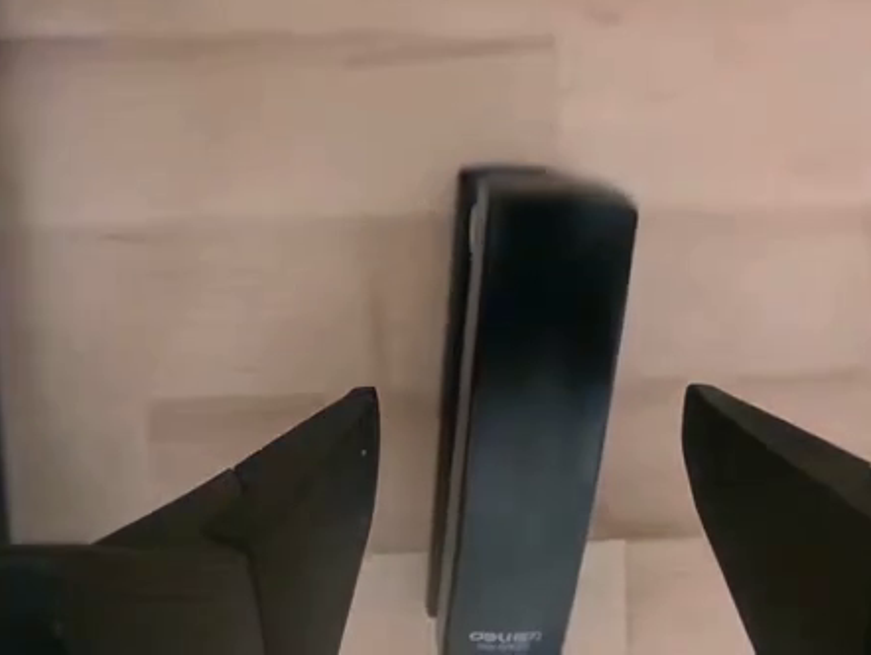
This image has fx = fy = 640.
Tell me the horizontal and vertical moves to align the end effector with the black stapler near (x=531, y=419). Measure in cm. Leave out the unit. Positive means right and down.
(0.0, 0.8)
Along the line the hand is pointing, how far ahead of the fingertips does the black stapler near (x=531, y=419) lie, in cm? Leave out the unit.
1.1
